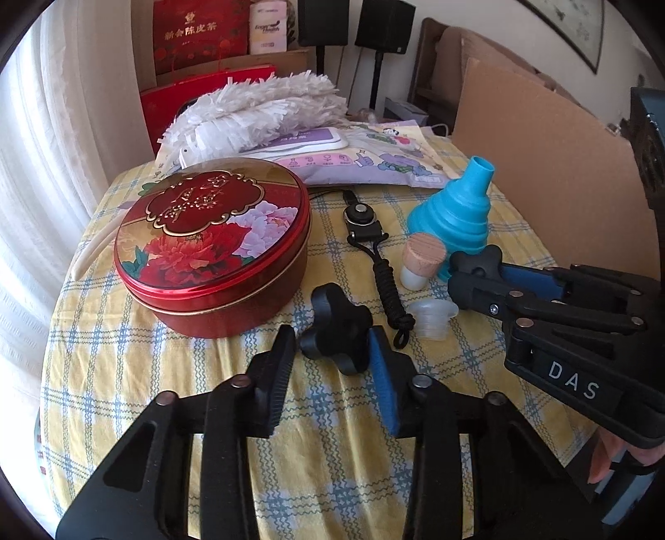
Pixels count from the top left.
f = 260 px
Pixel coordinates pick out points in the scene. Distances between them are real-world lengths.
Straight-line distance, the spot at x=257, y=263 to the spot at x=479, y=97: 0.322m.
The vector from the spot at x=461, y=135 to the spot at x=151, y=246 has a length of 0.364m.
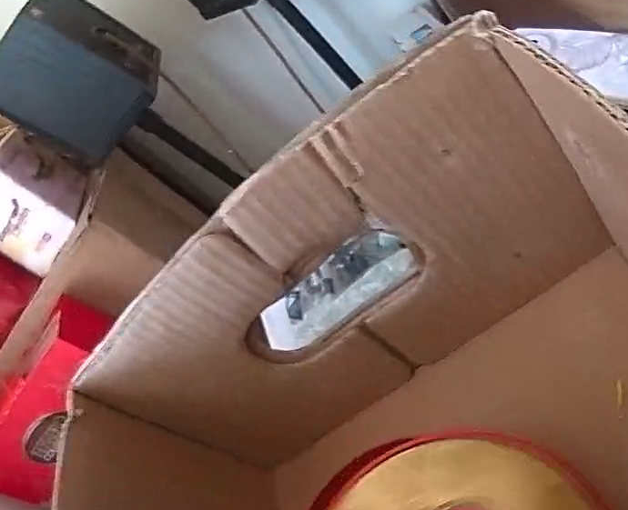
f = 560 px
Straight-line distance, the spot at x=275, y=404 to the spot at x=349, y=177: 0.131m.
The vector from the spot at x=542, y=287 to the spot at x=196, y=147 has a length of 0.637m.
